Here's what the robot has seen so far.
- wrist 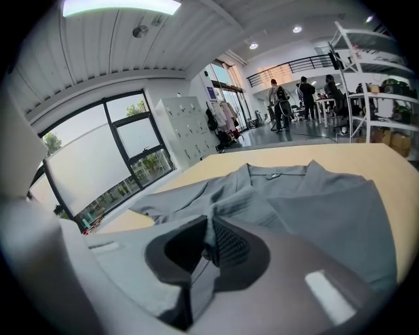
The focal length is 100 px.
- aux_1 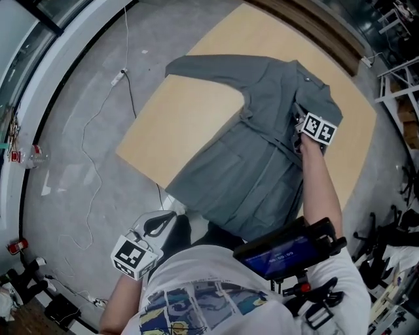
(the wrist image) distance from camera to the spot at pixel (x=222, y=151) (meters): 2.81
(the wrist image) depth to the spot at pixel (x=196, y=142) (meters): 2.05
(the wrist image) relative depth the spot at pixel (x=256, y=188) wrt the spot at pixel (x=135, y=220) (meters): -0.05
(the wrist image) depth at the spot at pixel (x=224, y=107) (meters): 2.81
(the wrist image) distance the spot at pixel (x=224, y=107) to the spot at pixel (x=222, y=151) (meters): 1.45
